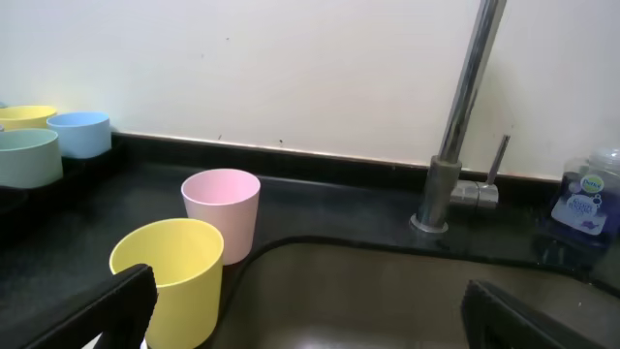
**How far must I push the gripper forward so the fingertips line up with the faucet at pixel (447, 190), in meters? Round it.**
0.27 m

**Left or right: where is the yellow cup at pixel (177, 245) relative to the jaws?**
left

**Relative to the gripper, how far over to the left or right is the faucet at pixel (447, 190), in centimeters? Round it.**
right by 17 cm

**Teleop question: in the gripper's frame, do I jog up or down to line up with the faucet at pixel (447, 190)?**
down

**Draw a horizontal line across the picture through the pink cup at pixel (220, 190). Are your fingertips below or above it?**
below

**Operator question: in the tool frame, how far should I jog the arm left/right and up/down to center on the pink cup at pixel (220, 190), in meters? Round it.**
left by 0.10 m and down by 0.10 m

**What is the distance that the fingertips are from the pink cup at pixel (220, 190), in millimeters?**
257 mm

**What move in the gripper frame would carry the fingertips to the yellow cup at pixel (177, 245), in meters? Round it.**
left by 0.11 m, down by 0.10 m and forward by 0.13 m

